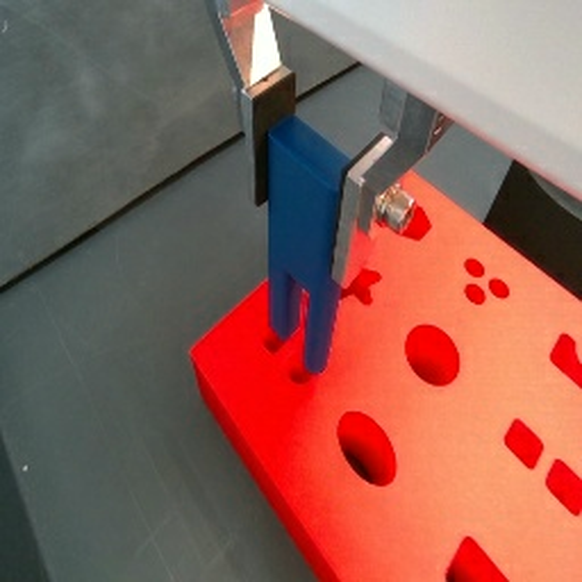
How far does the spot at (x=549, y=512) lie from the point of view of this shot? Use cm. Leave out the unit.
19

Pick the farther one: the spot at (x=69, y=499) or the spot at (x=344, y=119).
spot at (x=344, y=119)

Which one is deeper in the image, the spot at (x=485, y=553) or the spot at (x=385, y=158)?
spot at (x=485, y=553)

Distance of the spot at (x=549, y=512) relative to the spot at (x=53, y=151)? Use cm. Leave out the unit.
42

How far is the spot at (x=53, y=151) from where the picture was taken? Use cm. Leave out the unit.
32

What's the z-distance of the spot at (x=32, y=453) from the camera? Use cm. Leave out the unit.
24

